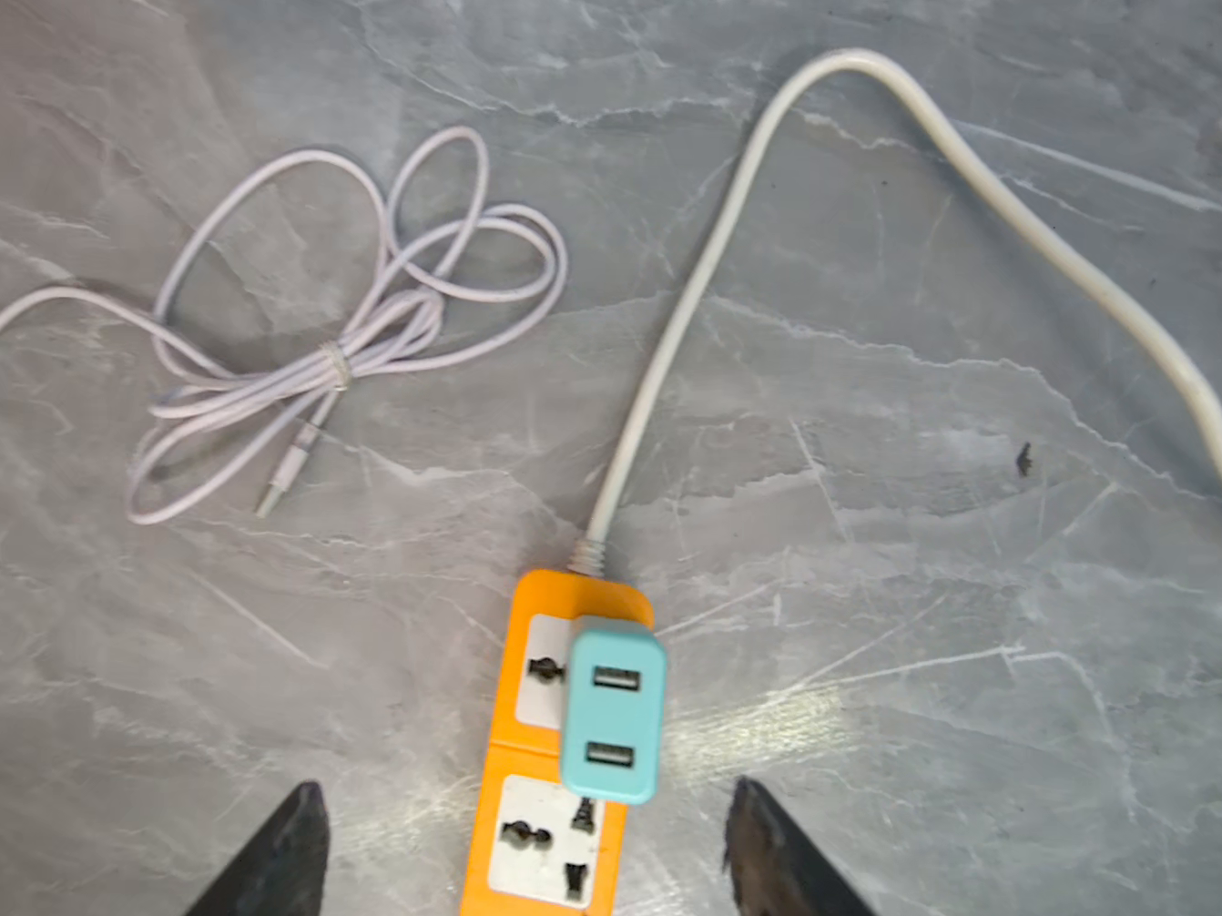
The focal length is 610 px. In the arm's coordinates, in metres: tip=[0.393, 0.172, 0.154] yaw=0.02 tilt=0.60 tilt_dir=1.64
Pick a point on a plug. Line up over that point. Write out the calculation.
Plug: at (616, 663)
Where the gripper would land: (541, 676)
Gap right in the picture ≈ 0.021 m
Gap up in the picture ≈ 0.011 m
Picture right, in the arm's axes = (cos(yaw), sin(yaw)) = (cos(0.02), sin(0.02)) = (1.000, 0.020)
Picture up, in the arm's axes = (-sin(yaw), cos(yaw)) = (-0.020, 1.000)
Move = gap right × picture right + gap up × picture up = 0.021 × (1.000, 0.020) + 0.011 × (-0.020, 1.000) = (0.021, 0.011) m
New position = tip + move = (0.393, 0.172) + (0.021, 0.011) = (0.414, 0.183) m
Length of the move = √(0.021² + 0.011²) = 0.024 m
Lined up already (within 0.02 m)? 0.024 ≥ 0.02, so no
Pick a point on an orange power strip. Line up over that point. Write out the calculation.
Orange power strip: at (538, 886)
Where the gripper would land: (541, 676)
Gap right in the picture ≈ 0.000 m
Gap up in the picture ≈ -0.062 m
Picture right, in the arm's axes = (cos(yaw), sin(yaw)) = (cos(0.02), sin(0.02)) = (1.000, 0.020)
Picture up, in the arm's axes = (-sin(yaw), cos(yaw)) = (-0.020, 1.000)
Move = gap right × picture right + gap up × picture up = 0.000 × (1.000, 0.020) + (-0.062) × (-0.020, 1.000) = (0.001, -0.062) m
New position = tip + move = (0.393, 0.172) + (0.001, -0.062) = (0.394, 0.110) m
Length of the move = √(0.001² + (-0.062)²) = 0.062 m
Lined up already (within 0.02 m)? 0.062 ≥ 0.02, so no
